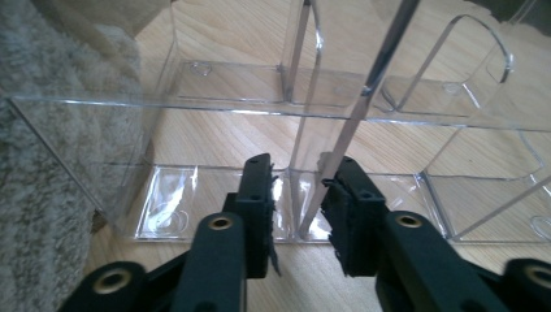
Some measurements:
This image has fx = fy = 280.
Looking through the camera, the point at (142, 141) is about 15.9 cm away.
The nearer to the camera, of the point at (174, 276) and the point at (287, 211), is the point at (174, 276).
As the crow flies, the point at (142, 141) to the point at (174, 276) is 11.6 cm.
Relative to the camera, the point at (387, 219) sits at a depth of 6.8 cm.
